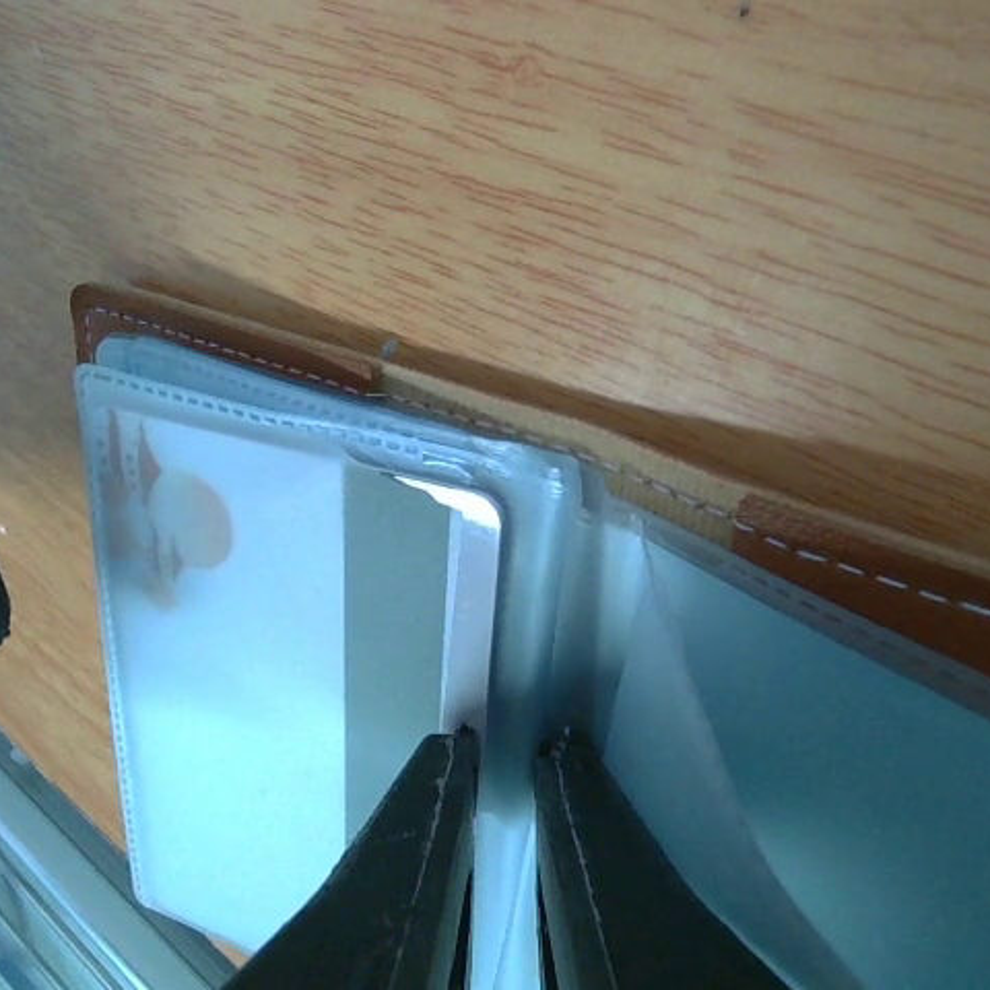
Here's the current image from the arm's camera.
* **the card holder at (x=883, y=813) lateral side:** Right.
